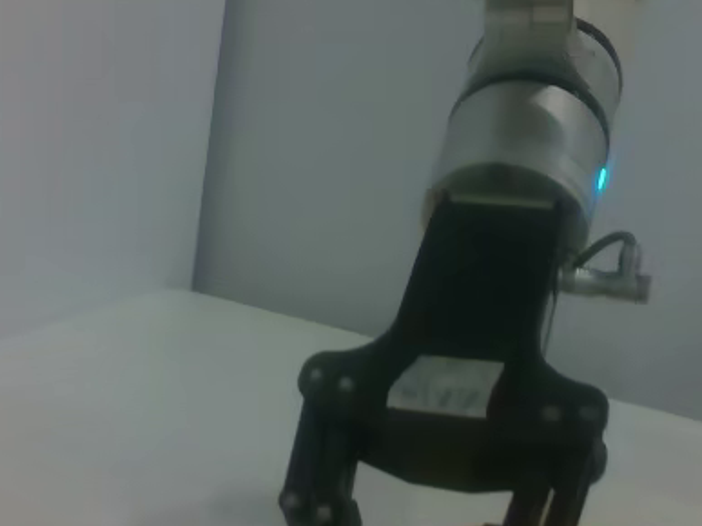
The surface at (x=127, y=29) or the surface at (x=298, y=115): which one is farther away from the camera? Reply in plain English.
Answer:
The surface at (x=298, y=115) is the more distant one.
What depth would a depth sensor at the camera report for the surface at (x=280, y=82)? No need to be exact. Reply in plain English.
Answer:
Somewhere near 936 mm.
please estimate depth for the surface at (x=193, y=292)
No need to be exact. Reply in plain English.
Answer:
Its depth is about 960 mm.
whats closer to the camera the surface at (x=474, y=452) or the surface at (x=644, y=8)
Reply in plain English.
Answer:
The surface at (x=474, y=452) is nearer the lens.
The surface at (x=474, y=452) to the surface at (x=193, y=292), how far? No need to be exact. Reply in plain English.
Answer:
Around 643 mm, point to point.
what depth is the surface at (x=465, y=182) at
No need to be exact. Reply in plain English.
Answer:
Estimated at 402 mm.
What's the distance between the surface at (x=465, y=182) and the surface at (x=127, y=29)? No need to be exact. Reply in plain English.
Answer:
About 471 mm, straight-line.
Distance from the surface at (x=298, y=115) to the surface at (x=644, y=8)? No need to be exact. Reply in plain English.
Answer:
That's roughly 284 mm.
